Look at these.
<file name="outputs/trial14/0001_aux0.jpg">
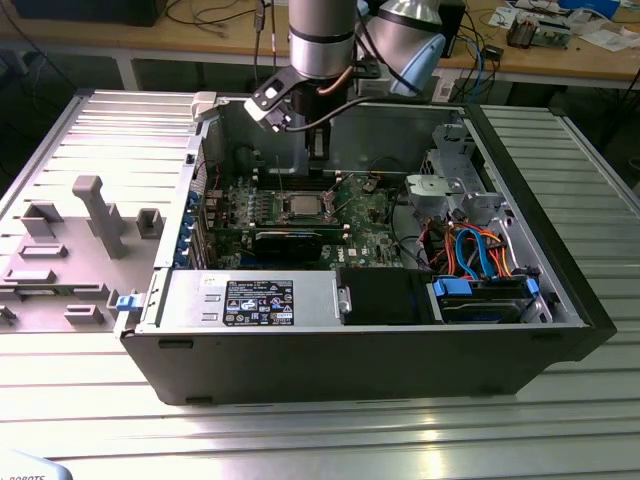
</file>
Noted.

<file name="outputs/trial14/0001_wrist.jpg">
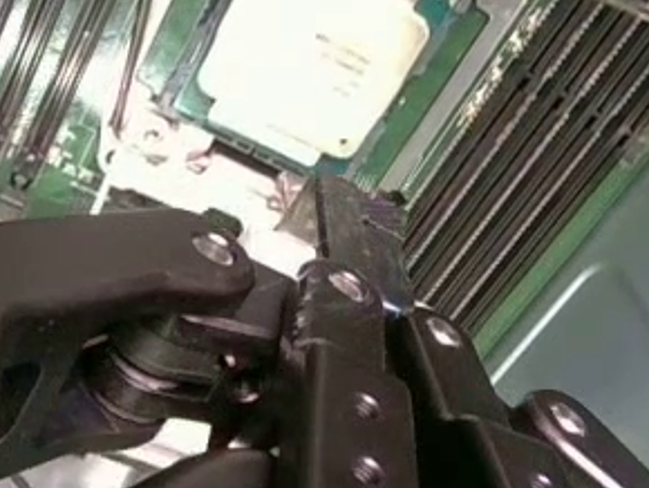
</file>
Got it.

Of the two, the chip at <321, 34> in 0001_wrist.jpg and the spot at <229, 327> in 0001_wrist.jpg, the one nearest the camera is the spot at <229, 327> in 0001_wrist.jpg.
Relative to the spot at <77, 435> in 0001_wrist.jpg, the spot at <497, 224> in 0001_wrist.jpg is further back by 5 inches.
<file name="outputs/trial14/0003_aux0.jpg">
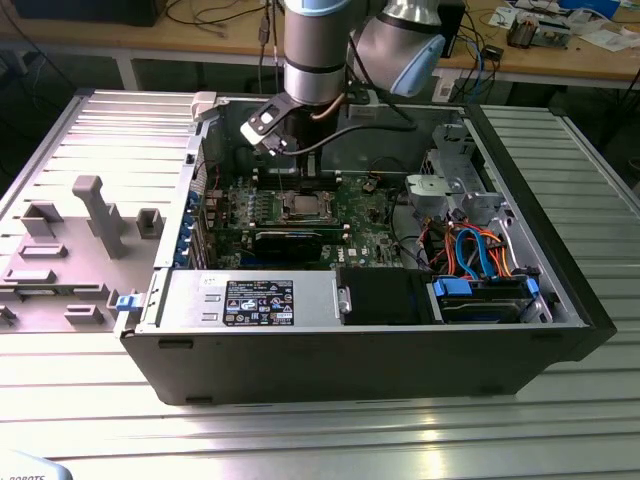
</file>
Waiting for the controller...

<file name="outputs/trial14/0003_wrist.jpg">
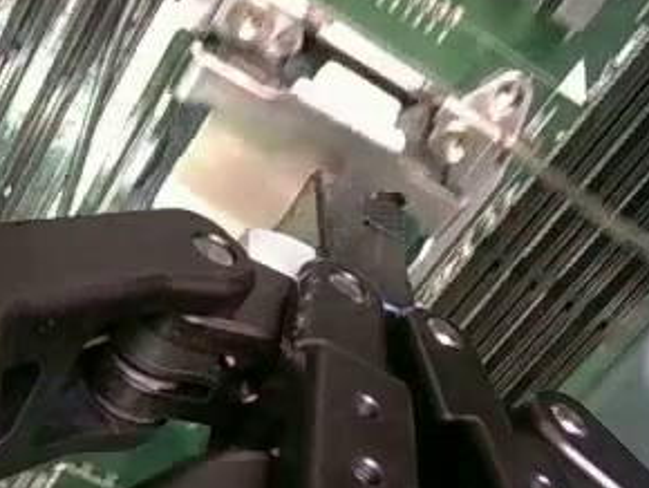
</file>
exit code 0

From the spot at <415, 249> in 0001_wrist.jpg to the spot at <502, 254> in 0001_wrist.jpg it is 1 inch.
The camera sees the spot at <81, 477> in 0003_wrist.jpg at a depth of 8 inches.
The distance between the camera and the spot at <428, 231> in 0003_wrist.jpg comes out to 7 inches.
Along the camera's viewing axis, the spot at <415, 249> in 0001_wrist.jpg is 9 inches out.
